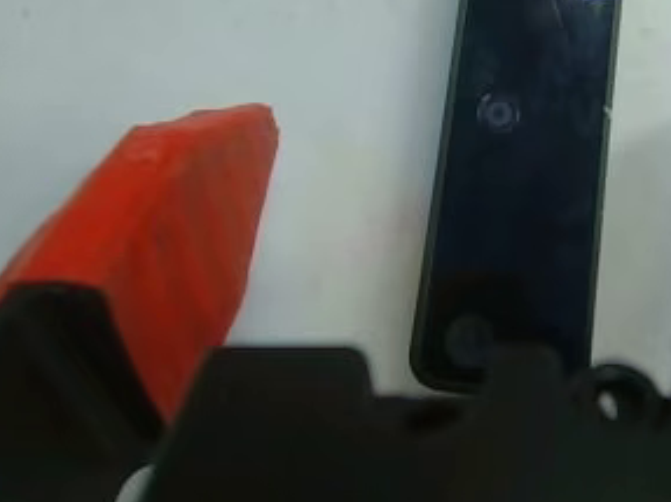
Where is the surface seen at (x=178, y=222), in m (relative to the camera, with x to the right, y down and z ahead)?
(-0.019, -0.004, 0.093)

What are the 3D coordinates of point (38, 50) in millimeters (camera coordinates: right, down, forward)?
(-51, -36, 138)

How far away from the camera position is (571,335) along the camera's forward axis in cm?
10.1

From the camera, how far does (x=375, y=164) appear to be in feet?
0.405

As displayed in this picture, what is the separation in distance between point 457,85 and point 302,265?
40 millimetres

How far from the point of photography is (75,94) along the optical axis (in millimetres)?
136

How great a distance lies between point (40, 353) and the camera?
0.079m

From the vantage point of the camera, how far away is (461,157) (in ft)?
0.352

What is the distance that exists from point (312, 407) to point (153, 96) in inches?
3.48

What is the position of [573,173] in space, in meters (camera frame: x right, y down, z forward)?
(0.036, -0.012, 0.103)

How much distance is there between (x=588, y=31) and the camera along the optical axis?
104mm

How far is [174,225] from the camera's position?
92mm

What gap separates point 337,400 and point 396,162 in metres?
0.070

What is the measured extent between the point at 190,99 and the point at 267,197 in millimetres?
23

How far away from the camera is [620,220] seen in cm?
11.3

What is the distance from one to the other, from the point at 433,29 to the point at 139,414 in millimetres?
78

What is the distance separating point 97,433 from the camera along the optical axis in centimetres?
8.7
